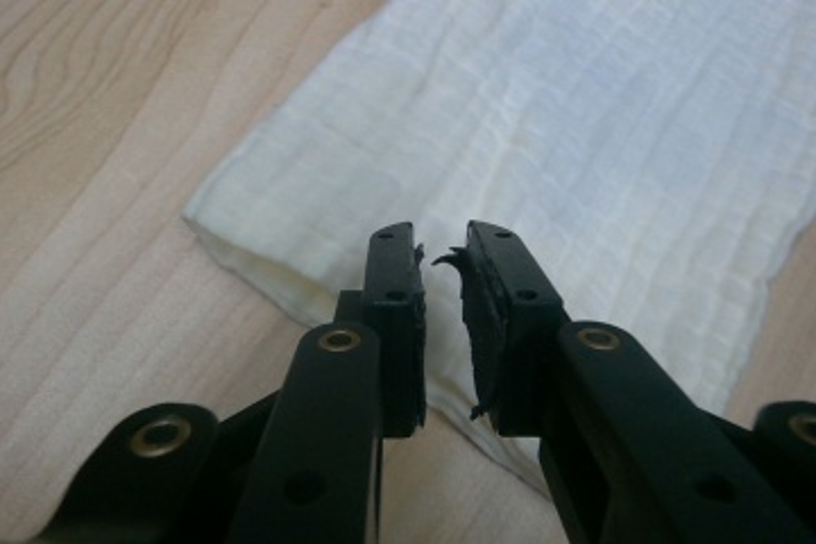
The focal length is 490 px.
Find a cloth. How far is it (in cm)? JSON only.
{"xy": [638, 130], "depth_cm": 15.4}
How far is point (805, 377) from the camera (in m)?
0.136
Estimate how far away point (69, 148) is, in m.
0.134
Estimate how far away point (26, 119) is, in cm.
13.5
